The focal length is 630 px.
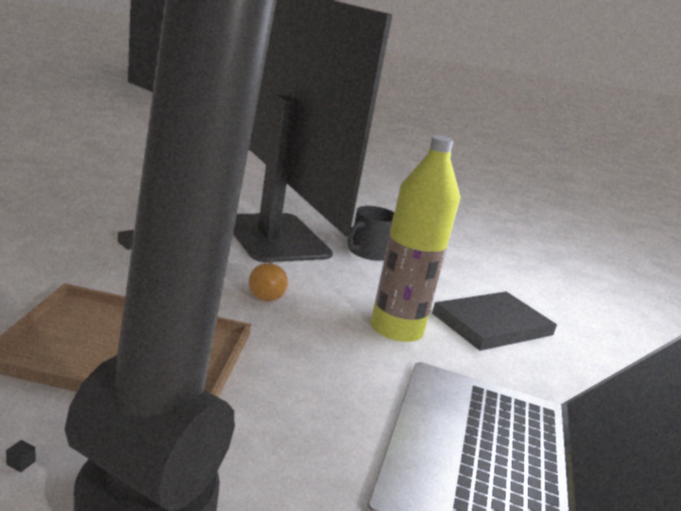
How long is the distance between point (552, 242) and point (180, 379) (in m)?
1.207

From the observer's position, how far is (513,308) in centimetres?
110.7

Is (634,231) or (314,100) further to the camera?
(634,231)

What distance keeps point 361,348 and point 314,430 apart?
0.211 meters

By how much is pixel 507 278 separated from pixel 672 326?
0.308 meters

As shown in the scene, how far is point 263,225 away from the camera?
48.94 inches

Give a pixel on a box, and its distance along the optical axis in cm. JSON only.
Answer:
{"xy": [494, 319], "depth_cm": 105.5}

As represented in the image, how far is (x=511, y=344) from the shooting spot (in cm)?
103.6

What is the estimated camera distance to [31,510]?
0.579 metres

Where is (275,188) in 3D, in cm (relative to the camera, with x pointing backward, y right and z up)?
(-119.0, -12.4, 12.7)

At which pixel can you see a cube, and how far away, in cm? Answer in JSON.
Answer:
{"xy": [20, 455], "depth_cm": 61.1}

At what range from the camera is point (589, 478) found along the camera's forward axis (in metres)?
0.712

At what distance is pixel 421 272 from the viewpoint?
0.936 m

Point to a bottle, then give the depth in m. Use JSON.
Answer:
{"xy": [417, 245], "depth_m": 0.919}

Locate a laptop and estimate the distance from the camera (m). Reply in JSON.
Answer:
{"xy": [572, 445], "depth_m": 0.784}

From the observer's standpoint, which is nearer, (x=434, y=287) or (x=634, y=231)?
(x=434, y=287)

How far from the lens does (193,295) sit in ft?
1.631

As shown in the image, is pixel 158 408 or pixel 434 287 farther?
pixel 434 287

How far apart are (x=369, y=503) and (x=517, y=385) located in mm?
363

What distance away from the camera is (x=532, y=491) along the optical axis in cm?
71.1

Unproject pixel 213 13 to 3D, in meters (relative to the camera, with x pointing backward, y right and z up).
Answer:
(-0.429, -0.087, 0.165)
